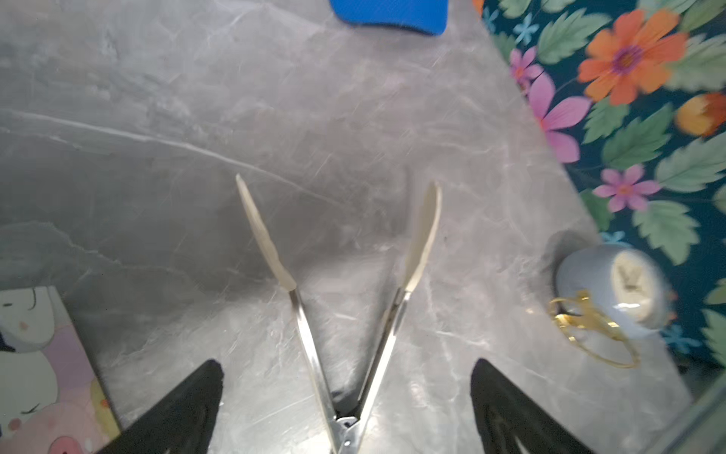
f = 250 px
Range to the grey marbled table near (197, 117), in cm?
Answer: about 25.5 centimeters
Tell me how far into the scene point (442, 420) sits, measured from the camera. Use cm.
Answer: about 23.4 centimeters
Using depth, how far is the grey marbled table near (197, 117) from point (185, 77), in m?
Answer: about 0.046 meters
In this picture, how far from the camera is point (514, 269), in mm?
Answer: about 280 millimeters
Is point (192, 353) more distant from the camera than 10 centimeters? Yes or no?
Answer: yes
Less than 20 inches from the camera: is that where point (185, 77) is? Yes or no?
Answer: yes
